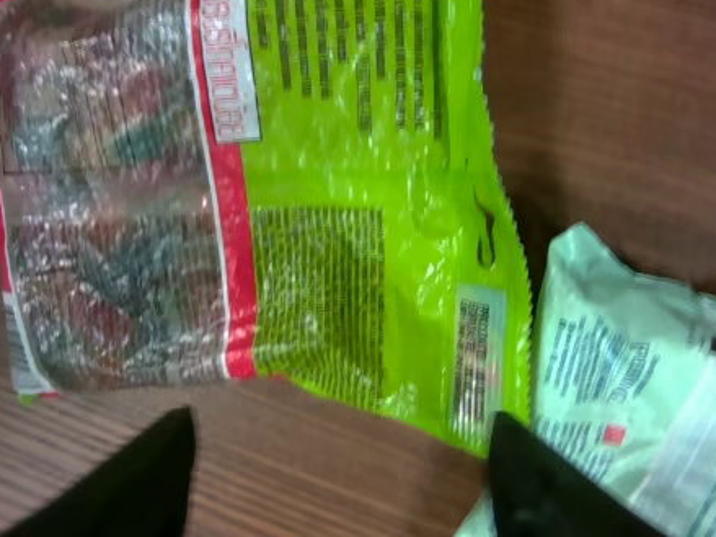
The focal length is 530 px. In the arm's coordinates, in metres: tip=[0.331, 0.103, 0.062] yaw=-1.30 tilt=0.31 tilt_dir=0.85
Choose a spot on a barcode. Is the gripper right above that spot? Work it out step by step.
Barcode: pixel (480, 350)
Where the gripper would land: (375, 335)
Error right in the picture ≈ 0.029 m
Error up in the picture ≈ -0.002 m
Picture right, in the arm's axes = (cos(yaw), sin(yaw)) = (cos(-1.30), sin(-1.30)) = (0.267, -0.964)
Picture up, in the arm's axes = (-sin(yaw), cos(yaw)) = (0.964, 0.267)
Move = error right · picture right + error up · picture up = 0.029 · (0.267, -0.964) + (-0.002) · (0.964, 0.267) = (0.006, -0.028) m
New position = tip + move = (0.331, 0.103) + (0.006, -0.028) = (0.337, 0.075) m
Distance to move = √(0.006² + (-0.028)²) = 0.029 m
Lined up (within 0.02 m)? 0.029 ≥ 0.02, so no
